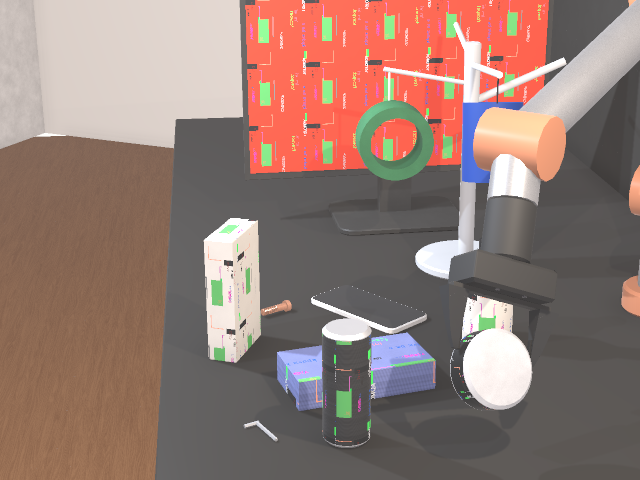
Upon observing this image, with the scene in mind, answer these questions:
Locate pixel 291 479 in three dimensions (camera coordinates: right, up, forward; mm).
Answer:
(-30, -248, 1199)

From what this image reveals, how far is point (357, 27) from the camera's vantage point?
1.89 m

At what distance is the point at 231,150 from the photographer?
2445 millimetres

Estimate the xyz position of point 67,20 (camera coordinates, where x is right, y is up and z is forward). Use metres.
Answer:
(-1.234, 1.073, 5.650)

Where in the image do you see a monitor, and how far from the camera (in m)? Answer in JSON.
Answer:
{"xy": [342, 76], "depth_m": 1.911}

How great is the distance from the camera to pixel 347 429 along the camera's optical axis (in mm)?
1247

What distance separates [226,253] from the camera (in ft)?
4.65

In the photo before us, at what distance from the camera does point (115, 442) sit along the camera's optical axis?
9.521ft

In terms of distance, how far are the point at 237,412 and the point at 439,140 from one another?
0.79 metres

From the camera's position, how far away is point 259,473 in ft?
3.97

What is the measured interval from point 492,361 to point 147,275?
2901 mm

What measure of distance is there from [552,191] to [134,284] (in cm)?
207.8

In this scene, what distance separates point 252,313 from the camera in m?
1.50

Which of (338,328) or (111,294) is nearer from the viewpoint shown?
(338,328)

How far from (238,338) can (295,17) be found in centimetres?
63.5

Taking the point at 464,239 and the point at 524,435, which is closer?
the point at 524,435

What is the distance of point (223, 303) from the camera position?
1.44m
